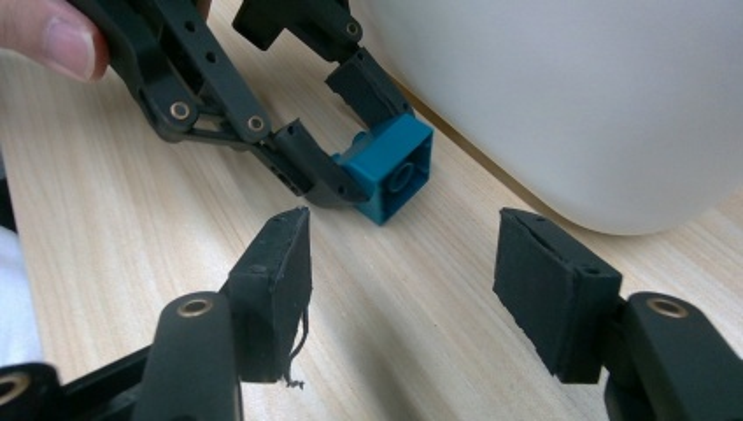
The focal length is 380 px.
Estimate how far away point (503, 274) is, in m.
0.090
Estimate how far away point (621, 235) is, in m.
0.145
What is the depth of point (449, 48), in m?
0.136
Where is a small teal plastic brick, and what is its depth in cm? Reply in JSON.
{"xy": [386, 160], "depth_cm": 13.5}
